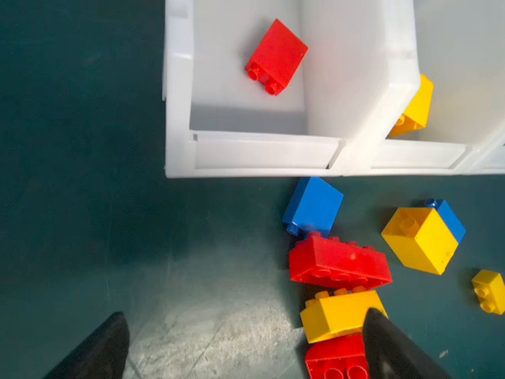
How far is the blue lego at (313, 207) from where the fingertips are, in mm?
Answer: It's 105 mm.
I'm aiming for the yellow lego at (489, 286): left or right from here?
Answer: I'd say right.
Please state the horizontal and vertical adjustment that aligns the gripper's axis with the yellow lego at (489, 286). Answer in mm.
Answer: Move the gripper 234 mm to the right and 109 mm down.
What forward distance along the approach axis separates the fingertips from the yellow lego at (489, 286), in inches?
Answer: Estimated 4.1 in.
